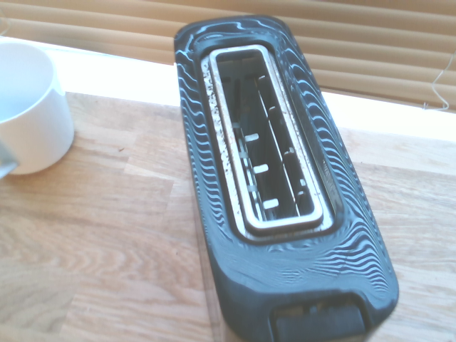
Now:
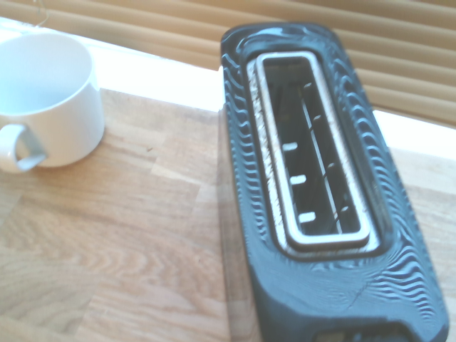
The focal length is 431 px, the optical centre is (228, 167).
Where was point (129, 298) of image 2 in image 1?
[110, 296]
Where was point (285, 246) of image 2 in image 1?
[244, 232]
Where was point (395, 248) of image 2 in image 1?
[345, 225]
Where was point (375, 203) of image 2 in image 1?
[328, 185]
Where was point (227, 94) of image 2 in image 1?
[182, 90]
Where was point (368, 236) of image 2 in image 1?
[321, 217]
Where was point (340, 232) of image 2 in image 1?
[298, 215]
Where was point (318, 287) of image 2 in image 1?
[275, 267]
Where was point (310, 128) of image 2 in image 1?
[267, 118]
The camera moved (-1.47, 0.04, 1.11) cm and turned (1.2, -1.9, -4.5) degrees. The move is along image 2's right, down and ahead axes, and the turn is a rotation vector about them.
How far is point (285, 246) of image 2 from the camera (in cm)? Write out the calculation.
Same point in image 1: (244, 232)
Lens distortion: small
With the camera's turn undone = (244, 232) rotated by (-1.2, 1.9, 4.5) degrees = (253, 243)
Shift in x = 253 - 285 = -32 px
Pixels from centre = 253 - 228 = 25 px
Depth = (focal length * move right - pixels from centre * move ahead) / shift = (431 * (-1.47) - 25 * 1.11) / (-32) = (-633.57 - 27.75) / (-32) = -661.32 / (-32) = 20.7 cm
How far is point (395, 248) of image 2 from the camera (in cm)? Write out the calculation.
Same point in image 1: (345, 225)
Lens distortion: small
With the camera's turn undone = (345, 225) rotated by (-1.2, 1.9, 4.5) degrees = (356, 244)
Shift in x = 356 - 395 = -39 px
Pixels from centre = 356 - 228 = 128 px
Depth = (focal length * move right - pixels from centre * move ahead) / shift = (431 * (-1.47) - 128 * 1.11) / (-39) = (-633.57 - 142.08) / (-39) = -775.65 / (-39) = 19.9 cm
